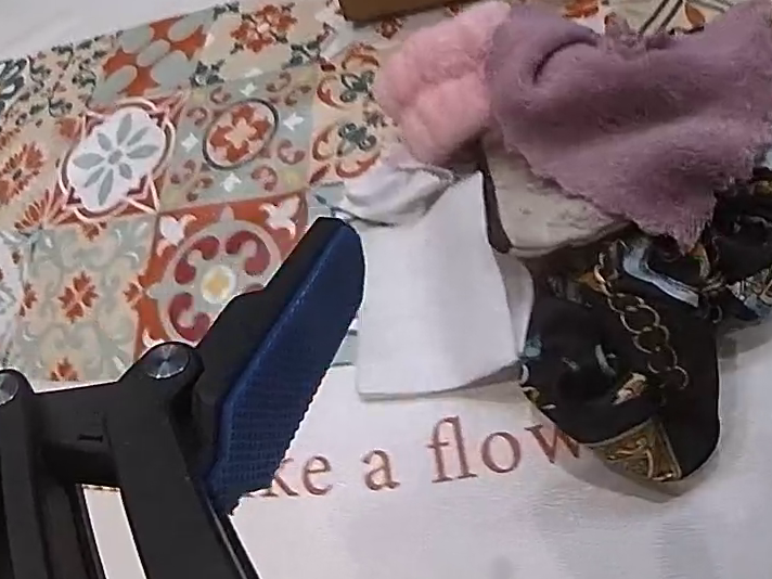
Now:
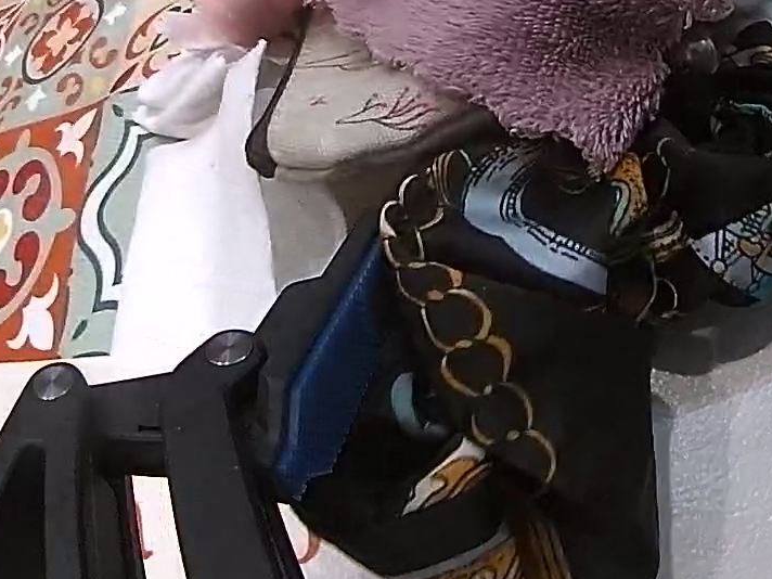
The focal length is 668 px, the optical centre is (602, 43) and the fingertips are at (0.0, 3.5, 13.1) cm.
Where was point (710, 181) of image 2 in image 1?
[737, 256]
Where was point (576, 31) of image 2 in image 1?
[675, 183]
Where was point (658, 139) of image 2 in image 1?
[712, 235]
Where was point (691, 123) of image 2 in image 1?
[724, 226]
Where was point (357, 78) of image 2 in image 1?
[548, 199]
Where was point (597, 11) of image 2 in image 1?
[686, 173]
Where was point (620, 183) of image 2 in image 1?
[699, 257]
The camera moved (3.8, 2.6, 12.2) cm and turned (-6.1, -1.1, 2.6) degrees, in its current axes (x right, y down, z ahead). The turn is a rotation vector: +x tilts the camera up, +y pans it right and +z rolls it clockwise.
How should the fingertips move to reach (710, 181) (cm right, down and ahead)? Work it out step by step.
Match in image 1: (737, 256)
Lens distortion: too large to triangulate
Estimated depth: about 11.2 cm
Right of the camera = (x - centre x) * depth / focal length = (710 - 602) * 11.2 / 668 = 1.8 cm
Down from the camera = (y - centre y) * depth / focal length = (181 - 43) * 11.2 / 668 = 2.3 cm
From the fingertips = (right, down, depth) - fingertips = (1.8, 2.3, 11.2) - (0.0, 3.5, 13.1) = (1.8, -1.2, -1.9) cm
Would closing now pinch that exact spot? maybe
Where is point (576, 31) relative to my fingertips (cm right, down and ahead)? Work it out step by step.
Match in image 1: (675, 183)
Lens distortion: small
Without the rotation = (675, 183) rotated by (6.1, 1.1, -2.6) degrees = (691, 107)
Disparity in x = 691 - 576 = 115 px
Pixels from centre = 691 - 602 = 89 px
Depth = (focal length * move right - pixels from centre * move ahead) / disparity = (668 * 3.8 - 89 * 12.2) / 115 = (2538.4 - 1085.8) / 115 = 1452.6 / 115 = 12.6 cm
Right of the camera = (x - centre x) * depth / focal length = (576 - 602) * 12.6 / 668 = -0.5 cm
Down from the camera = (y - centre y) * depth / focal length = (31 - 43) * 12.6 / 668 = -0.2 cm
From the fingertips = (right, down, depth) - fingertips = (-0.5, -0.2, 12.6) - (0.0, 3.5, 13.1) = (-0.5, -3.7, -0.5) cm
Would closing now pinch that exact spot? no
